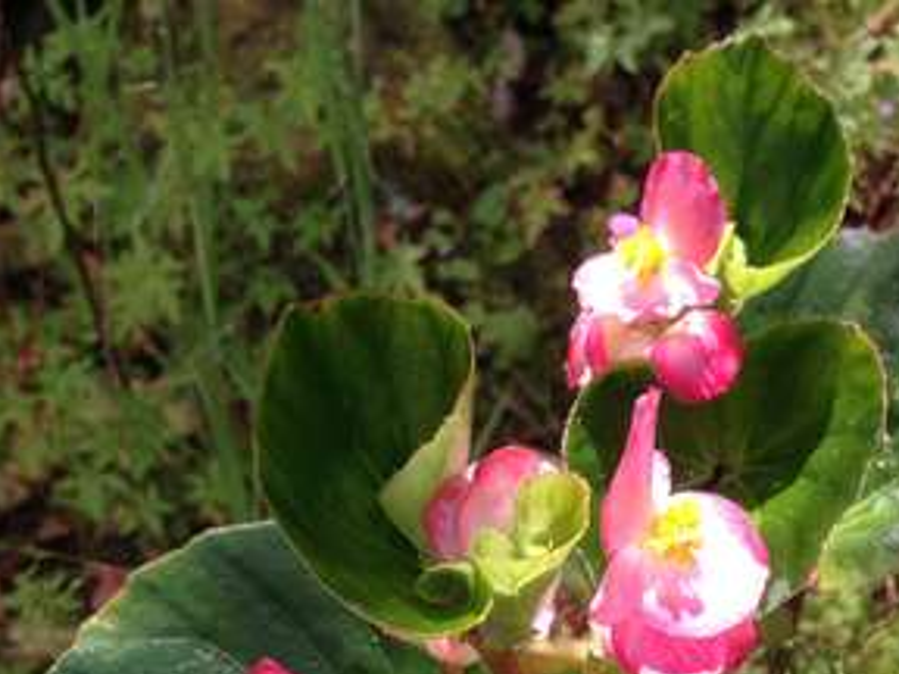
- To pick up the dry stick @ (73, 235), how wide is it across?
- 0.3cm
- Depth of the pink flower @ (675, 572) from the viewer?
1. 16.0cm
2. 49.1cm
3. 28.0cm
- 3.
